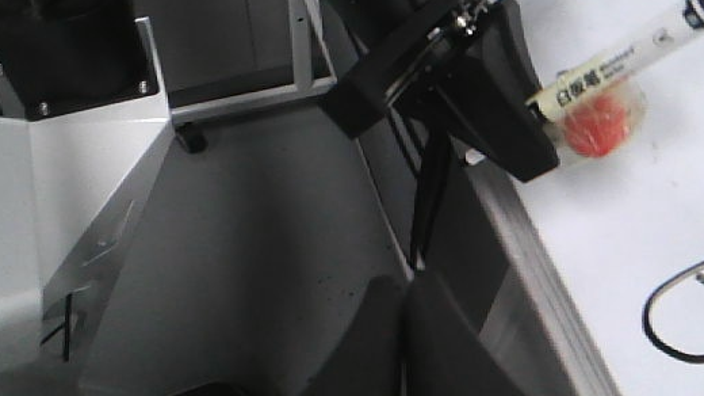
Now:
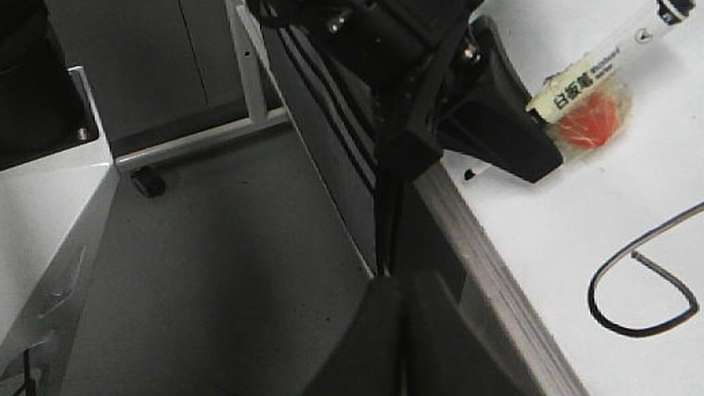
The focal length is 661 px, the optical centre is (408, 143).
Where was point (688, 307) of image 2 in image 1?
out of view
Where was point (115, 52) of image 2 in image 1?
[172, 8]
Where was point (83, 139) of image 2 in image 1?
[143, 92]
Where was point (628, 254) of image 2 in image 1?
[692, 275]
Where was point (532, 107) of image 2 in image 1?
moved
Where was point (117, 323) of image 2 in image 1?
[149, 273]
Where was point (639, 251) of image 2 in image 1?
out of view
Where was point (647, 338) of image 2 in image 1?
out of view
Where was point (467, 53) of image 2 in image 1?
moved
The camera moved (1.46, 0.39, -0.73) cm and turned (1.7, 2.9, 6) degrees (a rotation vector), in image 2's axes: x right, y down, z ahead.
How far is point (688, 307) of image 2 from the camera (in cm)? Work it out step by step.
In image 1: out of view, so can't triangulate
Estimated depth ≈ 28.7 cm
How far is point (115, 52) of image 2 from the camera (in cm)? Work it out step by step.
In image 1: (172, 8)
Lens distortion: small
With the camera's turn undone = (172, 8) rotated by (-1.7, -2.9, -6) degrees = (123, 53)
Disparity in x = 123 − 115 = 8 px, too small to triangulate
Estimated depth ≈ 114.2 cm
